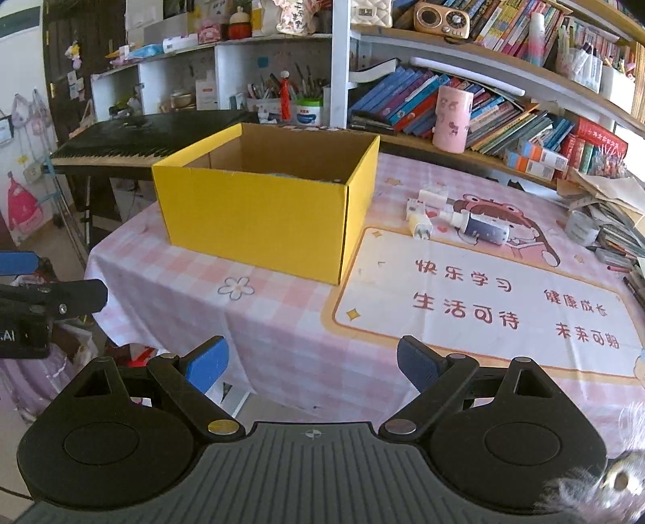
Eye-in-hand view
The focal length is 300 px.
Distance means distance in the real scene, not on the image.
line length the spot at pixel (487, 259) to the spot at pixel (235, 292): 34cm
line length the spot at pixel (137, 112) to the spot at pixel (177, 32): 38cm
line length the spot at pixel (434, 304) to the spot at pixel (476, 349): 7cm
farther item, the spot at pixel (235, 292) vs the spot at pixel (476, 349): the spot at pixel (235, 292)
farther one between the spot at pixel (177, 32) and the spot at pixel (360, 251): the spot at pixel (177, 32)
depth at the spot at pixel (487, 259): 37cm
